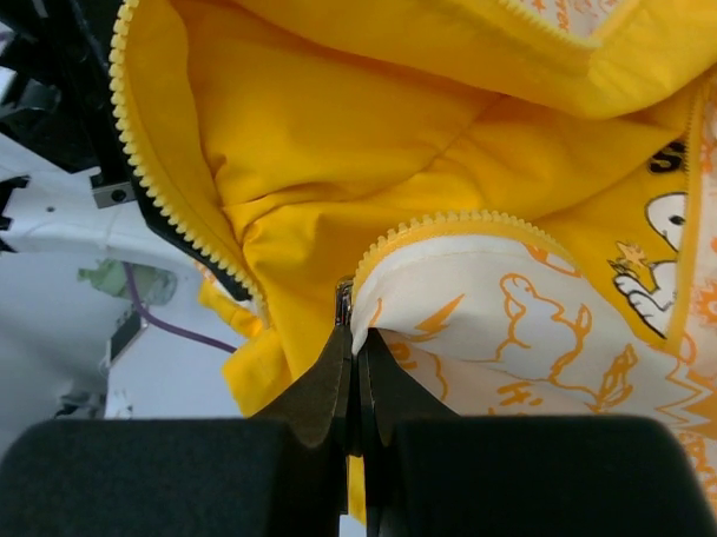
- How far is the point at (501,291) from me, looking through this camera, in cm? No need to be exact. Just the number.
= 13
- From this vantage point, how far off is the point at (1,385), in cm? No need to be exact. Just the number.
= 110
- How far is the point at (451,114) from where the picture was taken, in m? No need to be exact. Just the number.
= 0.18
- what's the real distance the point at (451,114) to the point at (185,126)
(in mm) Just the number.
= 100
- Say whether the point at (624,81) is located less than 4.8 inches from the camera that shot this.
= no
